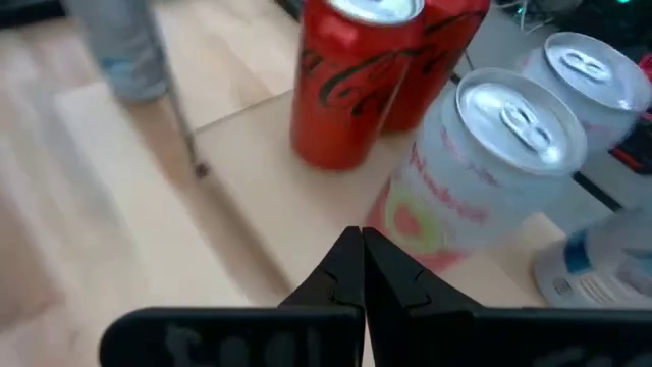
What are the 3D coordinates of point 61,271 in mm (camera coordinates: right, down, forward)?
(-183, 59, 222)

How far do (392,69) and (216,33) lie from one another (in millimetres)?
283

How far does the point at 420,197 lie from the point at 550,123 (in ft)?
0.197

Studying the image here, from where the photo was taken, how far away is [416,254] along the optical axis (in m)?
0.178

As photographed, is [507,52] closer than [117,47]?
No

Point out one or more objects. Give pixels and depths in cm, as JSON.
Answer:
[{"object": "grey can", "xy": [121, 46], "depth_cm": 25.1}]

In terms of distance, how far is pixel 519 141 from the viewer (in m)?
0.124

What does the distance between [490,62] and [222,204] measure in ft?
6.603

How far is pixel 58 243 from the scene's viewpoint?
0.231m

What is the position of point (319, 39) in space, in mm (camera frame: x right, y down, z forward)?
(-5, -71, 159)

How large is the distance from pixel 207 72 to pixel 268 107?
11.8 cm

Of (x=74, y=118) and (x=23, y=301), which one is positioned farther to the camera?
(x=74, y=118)

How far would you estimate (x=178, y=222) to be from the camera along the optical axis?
0.833ft

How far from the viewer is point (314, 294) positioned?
0.063 meters

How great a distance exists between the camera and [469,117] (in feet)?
0.413

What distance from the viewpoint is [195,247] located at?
0.247 metres

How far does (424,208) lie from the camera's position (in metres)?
0.150
